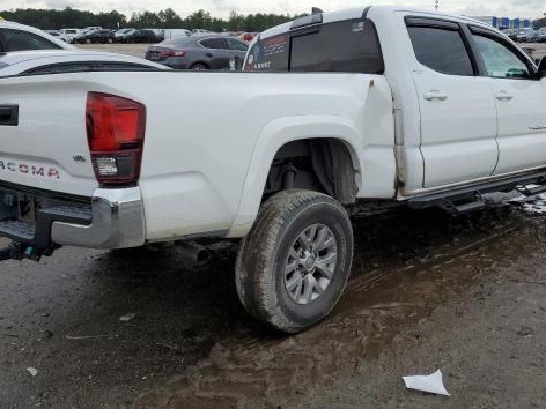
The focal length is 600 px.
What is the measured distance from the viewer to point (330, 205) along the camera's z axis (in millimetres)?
3580

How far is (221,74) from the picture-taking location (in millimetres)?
3058

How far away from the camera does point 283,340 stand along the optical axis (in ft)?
11.6

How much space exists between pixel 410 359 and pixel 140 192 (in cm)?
170

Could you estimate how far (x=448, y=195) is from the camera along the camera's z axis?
4.43m

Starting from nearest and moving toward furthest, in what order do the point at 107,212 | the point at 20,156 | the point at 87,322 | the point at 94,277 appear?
1. the point at 107,212
2. the point at 20,156
3. the point at 87,322
4. the point at 94,277

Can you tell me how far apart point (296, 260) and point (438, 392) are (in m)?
1.07

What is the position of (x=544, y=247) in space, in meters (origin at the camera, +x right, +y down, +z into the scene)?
(2.30, 0.37, 5.04)

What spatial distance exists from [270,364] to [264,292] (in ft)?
1.26

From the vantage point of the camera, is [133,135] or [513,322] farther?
[513,322]

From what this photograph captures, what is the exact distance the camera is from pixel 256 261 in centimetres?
329

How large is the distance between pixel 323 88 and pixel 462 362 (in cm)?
173

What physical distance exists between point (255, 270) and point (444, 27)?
103 inches

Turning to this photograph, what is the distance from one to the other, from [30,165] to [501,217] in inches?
177

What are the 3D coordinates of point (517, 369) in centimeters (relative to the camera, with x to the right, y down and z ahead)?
(129, 87, 315)

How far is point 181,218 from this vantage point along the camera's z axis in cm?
294

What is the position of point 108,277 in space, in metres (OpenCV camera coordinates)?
(-1.26, 0.56, 4.62)

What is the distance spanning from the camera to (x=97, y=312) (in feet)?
13.2

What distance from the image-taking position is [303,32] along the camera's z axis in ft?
15.8

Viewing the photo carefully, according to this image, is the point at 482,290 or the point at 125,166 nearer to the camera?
the point at 125,166

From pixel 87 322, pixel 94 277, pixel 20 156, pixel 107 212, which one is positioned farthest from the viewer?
pixel 94 277

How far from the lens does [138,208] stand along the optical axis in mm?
2768

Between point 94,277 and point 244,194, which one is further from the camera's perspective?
point 94,277
